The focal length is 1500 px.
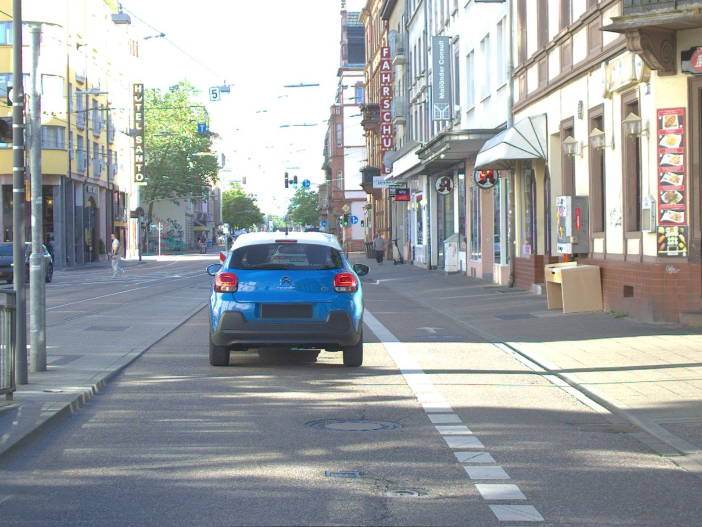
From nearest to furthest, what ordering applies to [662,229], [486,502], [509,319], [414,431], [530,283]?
1. [486,502]
2. [414,431]
3. [662,229]
4. [509,319]
5. [530,283]

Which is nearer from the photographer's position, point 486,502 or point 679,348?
point 486,502

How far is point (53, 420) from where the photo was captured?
11.7 m

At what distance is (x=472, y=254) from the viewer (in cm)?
4855

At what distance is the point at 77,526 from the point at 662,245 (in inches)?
607

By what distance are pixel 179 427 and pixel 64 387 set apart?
8.55 ft

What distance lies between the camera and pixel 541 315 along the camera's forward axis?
26.0 m

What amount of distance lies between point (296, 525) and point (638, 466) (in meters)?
3.27

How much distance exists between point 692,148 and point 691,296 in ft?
6.77

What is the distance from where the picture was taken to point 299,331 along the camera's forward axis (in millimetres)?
15572

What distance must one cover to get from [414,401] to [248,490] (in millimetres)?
4962

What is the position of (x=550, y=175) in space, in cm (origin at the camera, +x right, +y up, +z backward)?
(430, 188, -3242)

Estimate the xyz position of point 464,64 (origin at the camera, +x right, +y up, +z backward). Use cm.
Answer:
(372, 648, -4926)

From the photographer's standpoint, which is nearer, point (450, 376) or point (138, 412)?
point (138, 412)

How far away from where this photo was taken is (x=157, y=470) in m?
9.77

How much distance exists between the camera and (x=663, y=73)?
70.6ft

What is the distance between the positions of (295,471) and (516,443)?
2.11 meters

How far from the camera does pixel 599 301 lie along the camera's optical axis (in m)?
25.1

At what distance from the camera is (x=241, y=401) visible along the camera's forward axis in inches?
542

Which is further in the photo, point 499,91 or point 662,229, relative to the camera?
point 499,91

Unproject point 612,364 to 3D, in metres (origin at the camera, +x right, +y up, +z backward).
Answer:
(2.96, -1.14, -17.09)

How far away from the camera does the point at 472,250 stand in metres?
48.6

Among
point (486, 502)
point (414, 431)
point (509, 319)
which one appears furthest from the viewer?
point (509, 319)
